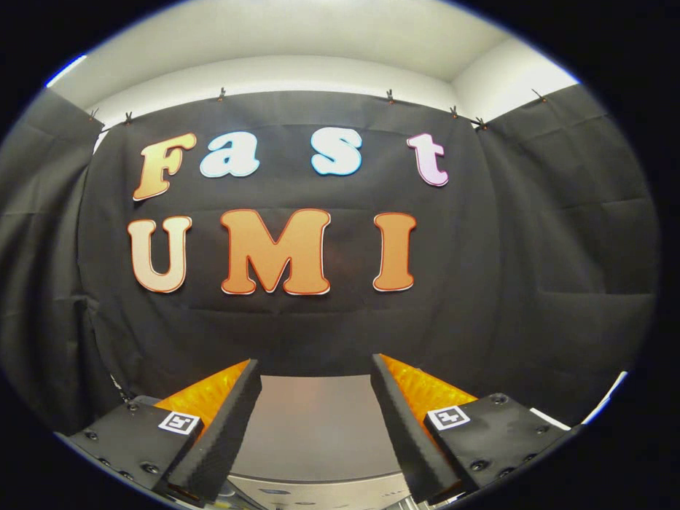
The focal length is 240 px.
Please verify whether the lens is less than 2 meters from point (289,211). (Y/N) Y.
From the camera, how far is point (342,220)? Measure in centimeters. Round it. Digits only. 80
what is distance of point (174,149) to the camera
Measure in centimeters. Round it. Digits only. 71
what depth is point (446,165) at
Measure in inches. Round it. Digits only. 36
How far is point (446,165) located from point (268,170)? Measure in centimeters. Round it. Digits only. 77
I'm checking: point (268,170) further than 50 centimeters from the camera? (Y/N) Y.
